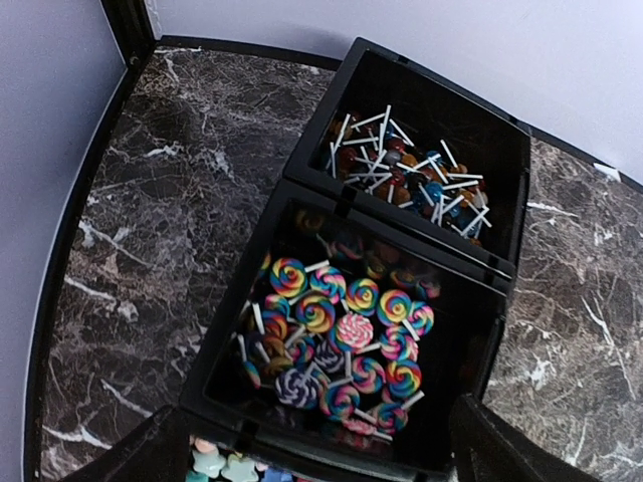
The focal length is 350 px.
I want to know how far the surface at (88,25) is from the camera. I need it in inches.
8.8 in
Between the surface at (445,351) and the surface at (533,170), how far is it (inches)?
8.3 in
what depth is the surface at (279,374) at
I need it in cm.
19.8 cm
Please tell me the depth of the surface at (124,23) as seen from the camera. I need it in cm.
25.6 cm
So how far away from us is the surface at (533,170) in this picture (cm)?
29.7 cm
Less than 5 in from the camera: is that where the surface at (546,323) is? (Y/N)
N
